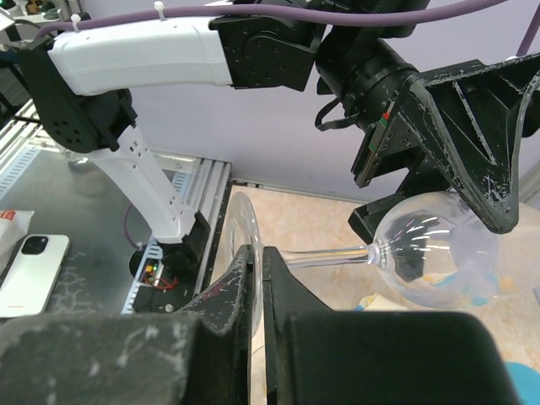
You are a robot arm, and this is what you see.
Depth comparison of pixel (148, 218) and pixel (494, 297): the farther is pixel (148, 218).
The range from the camera to pixel (366, 369) is 0.031 m.
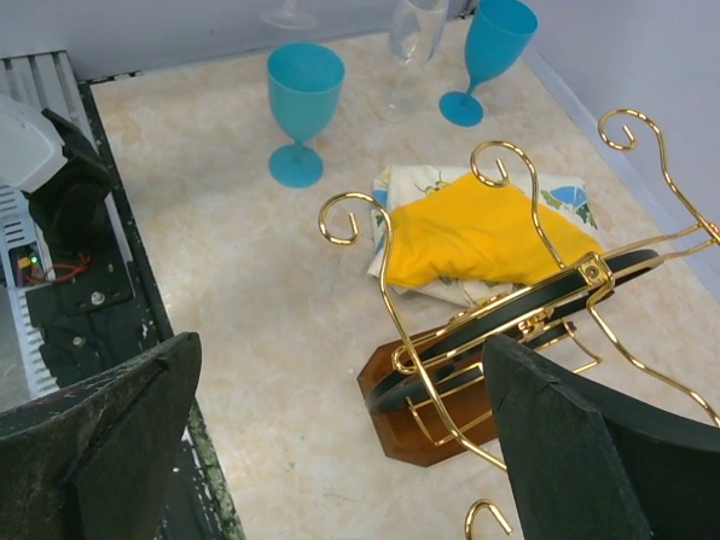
Depth comparison of pixel (369, 212) and pixel (395, 459): the farther is pixel (369, 212).
The range from the camera to pixel (433, 109) is 0.752 m.
